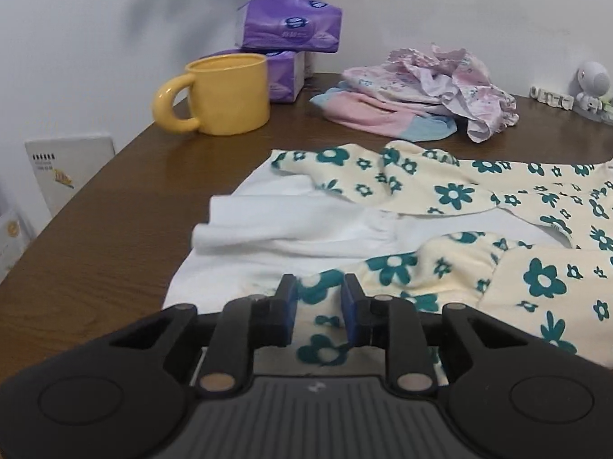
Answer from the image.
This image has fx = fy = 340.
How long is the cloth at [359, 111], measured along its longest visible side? 0.173m.
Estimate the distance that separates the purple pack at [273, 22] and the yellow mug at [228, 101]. 0.138m.
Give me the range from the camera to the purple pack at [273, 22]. 0.382m.
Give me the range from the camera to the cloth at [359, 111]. 0.374m.
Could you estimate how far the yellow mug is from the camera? 0.339m.
